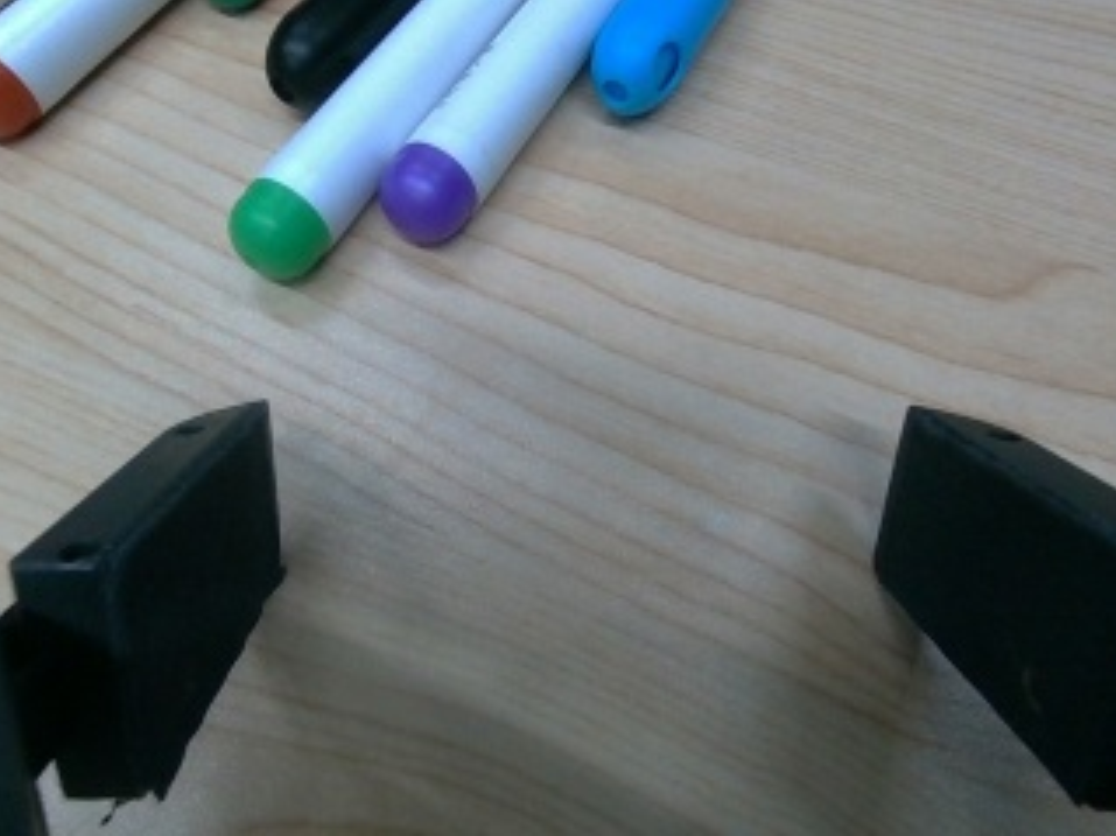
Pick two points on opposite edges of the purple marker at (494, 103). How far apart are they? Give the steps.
Real span ≈ 1.4 cm
Edges: (464, 80), (530, 132)
Apparent span = √((530 - 464)² + (132 - 80)²) = 84 px
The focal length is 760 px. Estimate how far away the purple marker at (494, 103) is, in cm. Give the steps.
Depth = focal length · real span / apparent span = 760 · 1.4 / 84 = 12.7 cm
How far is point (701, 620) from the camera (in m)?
0.099
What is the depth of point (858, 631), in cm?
9.9
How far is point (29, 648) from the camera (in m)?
0.060
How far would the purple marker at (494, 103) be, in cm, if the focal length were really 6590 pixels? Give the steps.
Depth = focal length · real span / apparent span = 6590 · 1.4 / 84 = 109.8 cm
